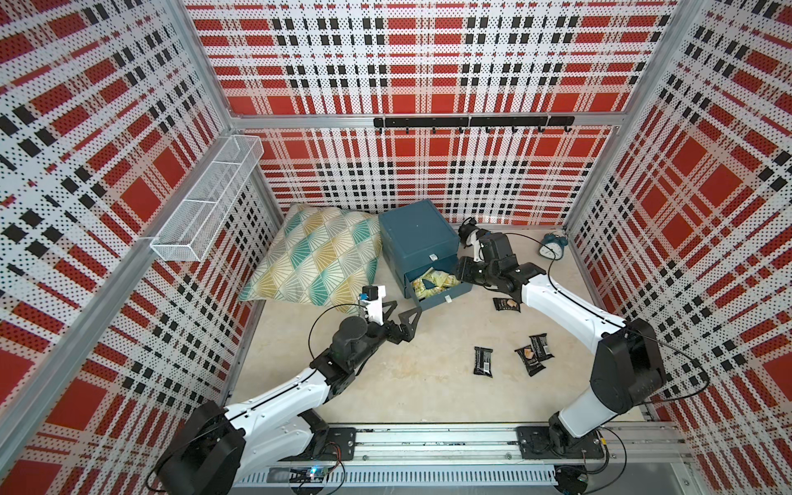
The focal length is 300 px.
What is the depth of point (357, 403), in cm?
82.0
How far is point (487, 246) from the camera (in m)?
0.689
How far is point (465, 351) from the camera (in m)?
0.910
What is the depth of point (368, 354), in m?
0.676
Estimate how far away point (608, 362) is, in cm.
44.8
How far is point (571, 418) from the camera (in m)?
0.619
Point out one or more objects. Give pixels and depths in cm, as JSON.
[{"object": "aluminium base rail", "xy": [626, 456], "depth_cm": 68.4}, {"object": "patterned green yellow pillow", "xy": [328, 257], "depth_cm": 94.6}]
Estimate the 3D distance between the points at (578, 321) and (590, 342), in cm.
3.5
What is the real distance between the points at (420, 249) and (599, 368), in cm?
52.6
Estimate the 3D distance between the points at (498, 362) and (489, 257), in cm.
36.7
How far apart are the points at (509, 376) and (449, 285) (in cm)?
31.3
